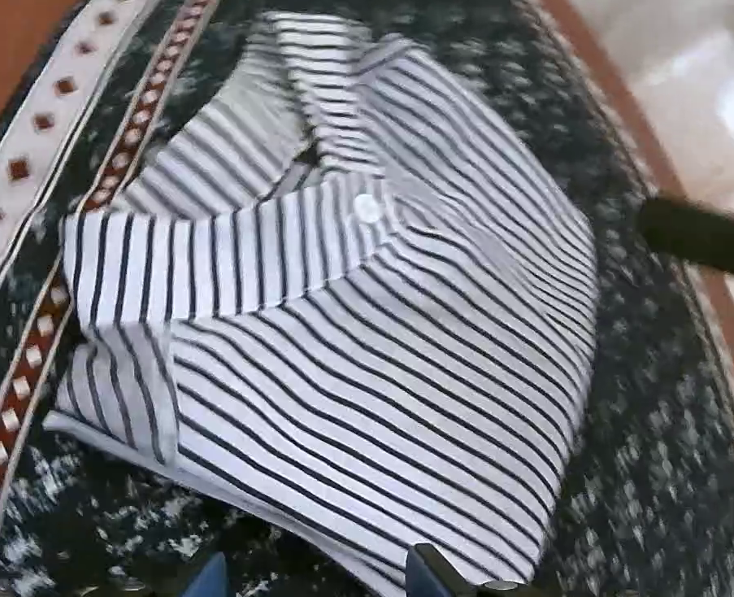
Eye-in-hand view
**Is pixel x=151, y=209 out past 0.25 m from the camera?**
No

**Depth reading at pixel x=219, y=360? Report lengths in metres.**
Estimated at 0.175 m.

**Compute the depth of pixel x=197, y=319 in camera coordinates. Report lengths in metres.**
0.177 m.

